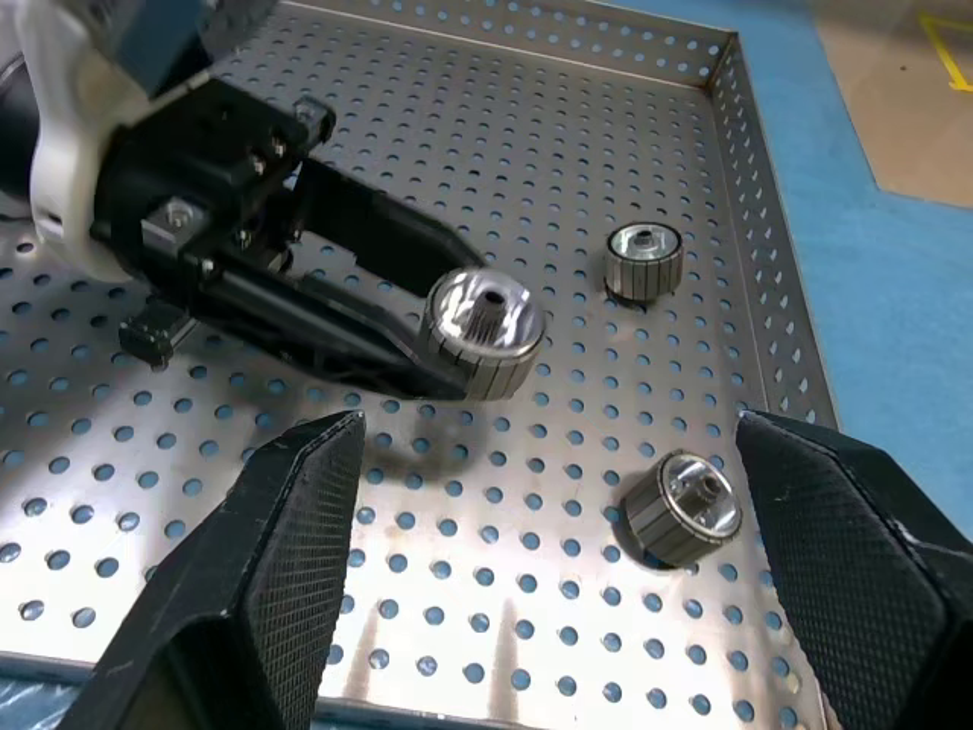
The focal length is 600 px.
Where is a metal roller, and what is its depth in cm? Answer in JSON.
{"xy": [481, 320], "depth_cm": 16.3}
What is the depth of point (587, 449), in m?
0.235
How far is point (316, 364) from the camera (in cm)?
15.5
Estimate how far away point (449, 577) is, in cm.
19.8
